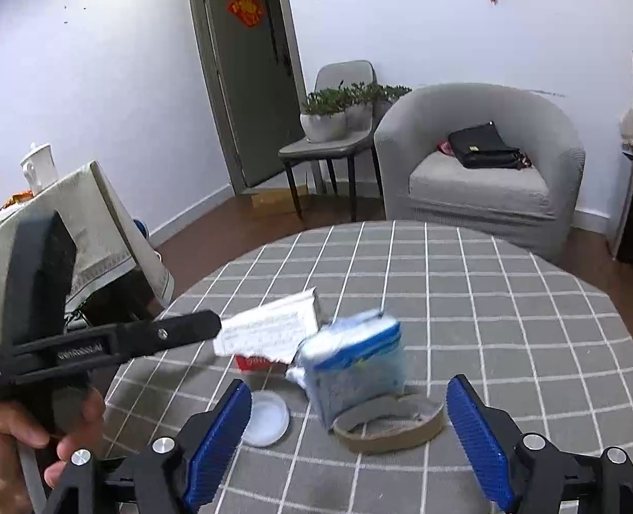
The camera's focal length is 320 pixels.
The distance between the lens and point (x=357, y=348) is 15.1cm.
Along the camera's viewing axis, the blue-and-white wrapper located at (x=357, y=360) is 15.4cm out.
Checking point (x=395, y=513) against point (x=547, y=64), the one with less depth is point (x=395, y=513).
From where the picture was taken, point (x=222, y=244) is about 174.9cm away.
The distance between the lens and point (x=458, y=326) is 23.3cm.
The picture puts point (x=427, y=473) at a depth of 14.1cm.
